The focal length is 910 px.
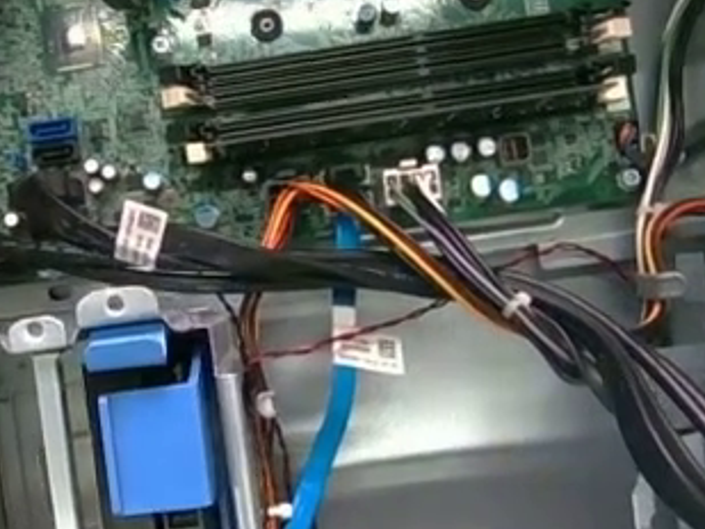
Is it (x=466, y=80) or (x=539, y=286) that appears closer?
(x=539, y=286)

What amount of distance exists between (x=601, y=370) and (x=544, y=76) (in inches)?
4.44

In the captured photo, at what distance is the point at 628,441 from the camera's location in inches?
9.67

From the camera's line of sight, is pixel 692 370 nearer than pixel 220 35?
Yes

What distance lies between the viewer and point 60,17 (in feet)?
1.068

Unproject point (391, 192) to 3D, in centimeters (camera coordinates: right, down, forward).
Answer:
(1.2, -2.4, 31.1)

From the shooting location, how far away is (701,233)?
298mm

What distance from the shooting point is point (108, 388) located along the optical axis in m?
0.188

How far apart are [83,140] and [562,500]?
0.224 m

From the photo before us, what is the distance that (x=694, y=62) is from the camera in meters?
0.354

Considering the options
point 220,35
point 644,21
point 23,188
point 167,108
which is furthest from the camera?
point 644,21

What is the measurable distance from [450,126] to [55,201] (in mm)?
143

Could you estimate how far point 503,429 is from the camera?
354mm

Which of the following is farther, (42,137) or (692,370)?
(42,137)

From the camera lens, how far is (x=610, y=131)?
0.342 metres

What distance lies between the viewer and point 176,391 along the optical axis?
18.8 centimetres

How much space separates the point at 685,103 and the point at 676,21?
3.1cm

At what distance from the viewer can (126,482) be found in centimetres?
18.5

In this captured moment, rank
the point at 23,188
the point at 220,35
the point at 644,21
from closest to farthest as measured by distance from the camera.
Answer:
the point at 23,188 → the point at 220,35 → the point at 644,21

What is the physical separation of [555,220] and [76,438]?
209 mm

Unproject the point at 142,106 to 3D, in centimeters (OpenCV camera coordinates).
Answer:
(-7.7, -5.8, 32.8)

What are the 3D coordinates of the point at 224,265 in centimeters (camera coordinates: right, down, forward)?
(-3.7, 0.0, 26.1)

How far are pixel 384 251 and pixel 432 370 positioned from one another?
78 mm
